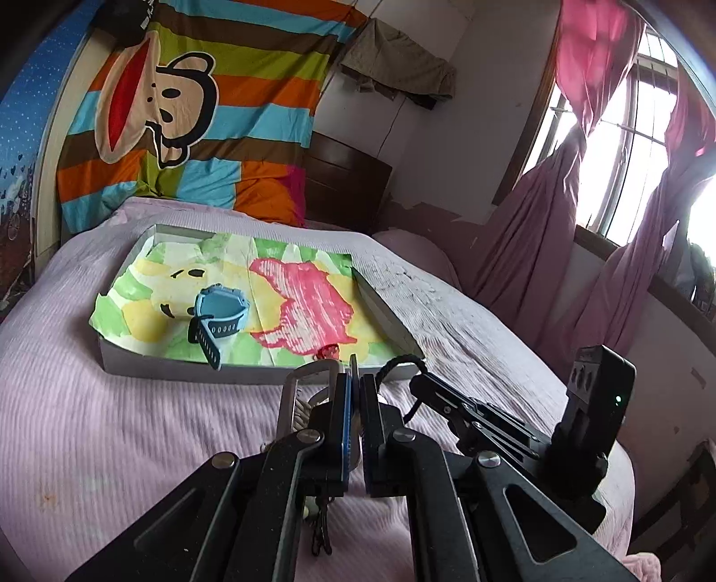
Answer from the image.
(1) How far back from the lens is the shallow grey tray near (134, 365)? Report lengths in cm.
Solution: 15.7
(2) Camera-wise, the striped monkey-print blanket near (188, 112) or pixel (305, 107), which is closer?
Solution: striped monkey-print blanket near (188, 112)
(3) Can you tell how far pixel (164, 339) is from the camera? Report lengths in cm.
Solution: 21.3
